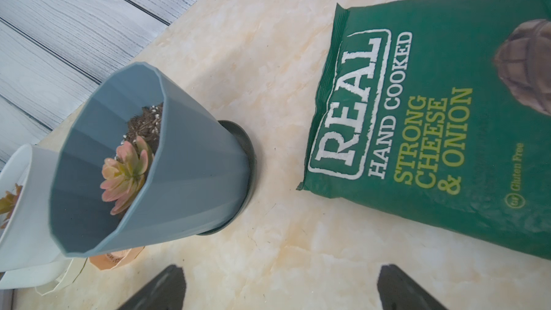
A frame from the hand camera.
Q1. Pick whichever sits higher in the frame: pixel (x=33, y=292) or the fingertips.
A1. In the frame, the fingertips appear higher than pixel (x=33, y=292).

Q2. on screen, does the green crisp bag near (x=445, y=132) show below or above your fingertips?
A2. In the frame, the green crisp bag near (x=445, y=132) is above the fingertips.

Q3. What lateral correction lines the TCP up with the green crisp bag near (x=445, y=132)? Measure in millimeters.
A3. Lining my fingers up with the green crisp bag near (x=445, y=132) takes a sideways move of 112 mm to the right.

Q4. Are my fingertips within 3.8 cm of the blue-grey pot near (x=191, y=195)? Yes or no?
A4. No.

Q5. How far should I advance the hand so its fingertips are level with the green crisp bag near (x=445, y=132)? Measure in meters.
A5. In the gripper's forward direction, the gap from the tips to the green crisp bag near (x=445, y=132) measures 0.071 m.

